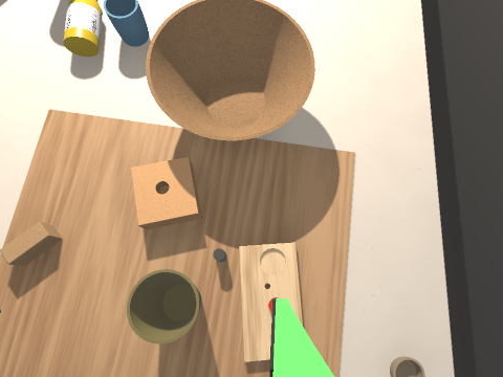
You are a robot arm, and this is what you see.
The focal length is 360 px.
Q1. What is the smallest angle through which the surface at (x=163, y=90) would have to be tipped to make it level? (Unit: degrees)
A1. 63 degrees

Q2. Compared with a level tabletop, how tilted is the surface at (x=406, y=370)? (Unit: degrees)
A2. 0 degrees

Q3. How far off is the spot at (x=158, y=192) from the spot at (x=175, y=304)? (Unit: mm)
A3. 145 mm

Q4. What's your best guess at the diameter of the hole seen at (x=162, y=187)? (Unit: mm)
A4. 17 mm

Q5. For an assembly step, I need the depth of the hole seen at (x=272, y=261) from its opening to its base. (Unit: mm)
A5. 4 mm

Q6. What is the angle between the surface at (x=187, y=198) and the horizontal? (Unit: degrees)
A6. 0 degrees

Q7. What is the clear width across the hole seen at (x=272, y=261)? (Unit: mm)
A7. 34 mm

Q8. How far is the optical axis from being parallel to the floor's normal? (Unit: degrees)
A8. 16 degrees

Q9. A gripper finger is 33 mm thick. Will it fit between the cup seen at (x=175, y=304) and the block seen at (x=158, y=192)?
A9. Yep

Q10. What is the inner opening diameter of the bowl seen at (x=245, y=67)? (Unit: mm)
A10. 197 mm

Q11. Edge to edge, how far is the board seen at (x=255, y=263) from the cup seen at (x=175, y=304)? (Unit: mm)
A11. 49 mm

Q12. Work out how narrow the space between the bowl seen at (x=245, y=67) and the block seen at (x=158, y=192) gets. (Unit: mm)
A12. 41 mm

